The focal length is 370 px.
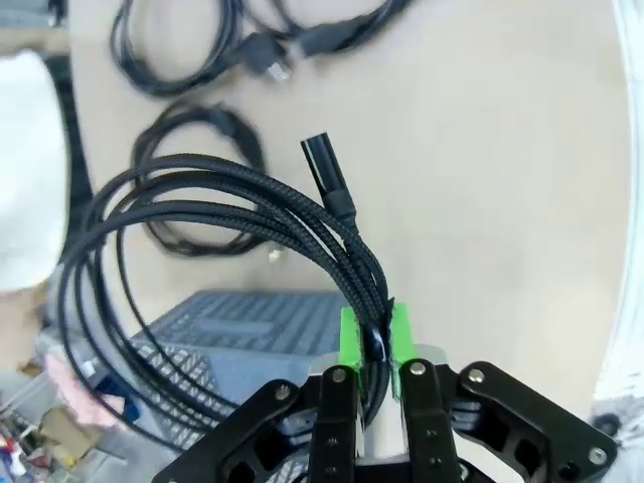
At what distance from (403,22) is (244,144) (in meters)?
0.176

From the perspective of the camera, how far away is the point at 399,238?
329 millimetres

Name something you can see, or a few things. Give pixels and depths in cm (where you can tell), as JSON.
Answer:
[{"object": "pinned plug", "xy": [270, 69], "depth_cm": 27.4}, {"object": "braided black cord", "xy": [322, 242]}, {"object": "table", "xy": [483, 152], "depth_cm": 28.3}]

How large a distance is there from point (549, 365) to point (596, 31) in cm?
34.4

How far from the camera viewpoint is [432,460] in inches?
2.81

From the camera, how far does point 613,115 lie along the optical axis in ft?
0.778

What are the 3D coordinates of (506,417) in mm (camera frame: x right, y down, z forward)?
(51, 48, 86)

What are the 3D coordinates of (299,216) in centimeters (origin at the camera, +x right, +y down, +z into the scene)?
(-0.9, -1.1, 13.3)

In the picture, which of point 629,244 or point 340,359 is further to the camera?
point 629,244

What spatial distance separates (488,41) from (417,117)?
0.093m

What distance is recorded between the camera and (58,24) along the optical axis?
1.168 ft

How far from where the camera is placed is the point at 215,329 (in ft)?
0.999

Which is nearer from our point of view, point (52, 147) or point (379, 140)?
point (379, 140)

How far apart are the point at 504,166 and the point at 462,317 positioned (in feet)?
0.499

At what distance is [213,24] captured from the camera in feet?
0.961

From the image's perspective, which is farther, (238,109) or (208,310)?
(208,310)

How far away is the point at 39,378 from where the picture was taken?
2179 mm

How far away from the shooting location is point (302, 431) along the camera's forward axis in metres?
0.101
